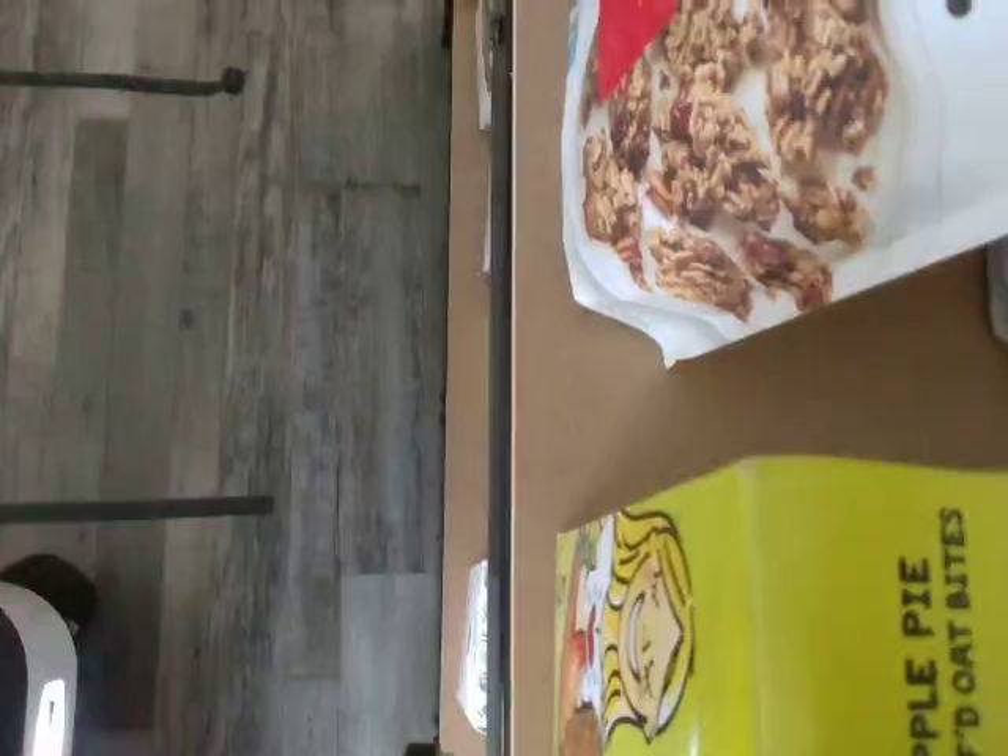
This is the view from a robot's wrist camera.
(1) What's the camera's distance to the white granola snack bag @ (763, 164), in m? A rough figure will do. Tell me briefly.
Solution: Measured from the camera, the white granola snack bag @ (763, 164) is 0.19 m away.
